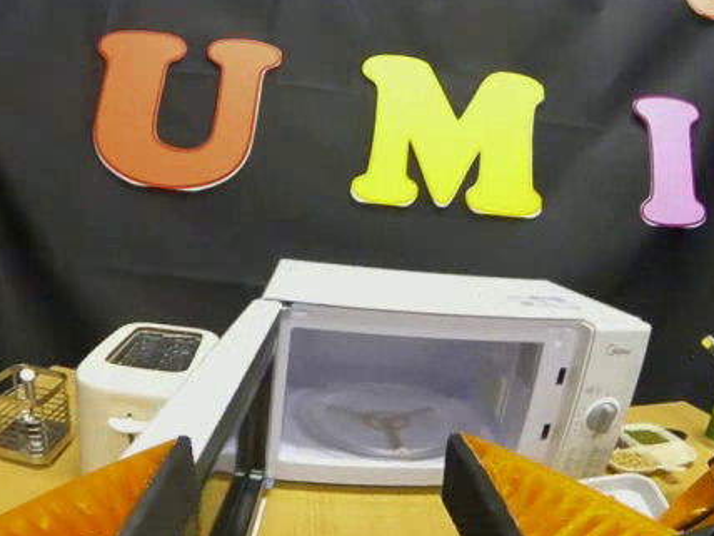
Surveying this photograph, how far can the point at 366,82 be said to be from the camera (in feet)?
2.692

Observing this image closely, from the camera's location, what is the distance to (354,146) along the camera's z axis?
82.8 cm

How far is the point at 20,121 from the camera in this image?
707 mm

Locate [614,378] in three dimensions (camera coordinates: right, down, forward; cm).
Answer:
(25.5, 12.9, 47.9)

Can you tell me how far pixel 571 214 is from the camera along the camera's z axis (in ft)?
2.855

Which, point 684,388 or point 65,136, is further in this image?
point 684,388

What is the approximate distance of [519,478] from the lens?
0.125 metres

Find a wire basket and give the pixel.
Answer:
[27,413]

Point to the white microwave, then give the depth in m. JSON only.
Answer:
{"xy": [456, 318], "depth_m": 0.461}

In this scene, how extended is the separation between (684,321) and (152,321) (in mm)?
961

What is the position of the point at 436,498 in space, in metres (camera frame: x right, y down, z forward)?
(0.083, 0.274, 0.506)

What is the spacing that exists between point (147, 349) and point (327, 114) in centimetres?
51.9

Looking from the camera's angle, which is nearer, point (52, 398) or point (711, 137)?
point (52, 398)

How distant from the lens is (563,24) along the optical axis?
33.58 inches

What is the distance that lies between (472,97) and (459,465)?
822mm

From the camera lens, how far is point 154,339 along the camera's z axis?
1.728 ft

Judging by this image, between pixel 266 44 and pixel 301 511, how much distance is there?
757mm

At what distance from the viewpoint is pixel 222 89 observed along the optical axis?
2.562 feet

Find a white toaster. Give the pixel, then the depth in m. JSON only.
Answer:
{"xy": [139, 376], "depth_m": 0.417}

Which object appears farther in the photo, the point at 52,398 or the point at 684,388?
the point at 684,388
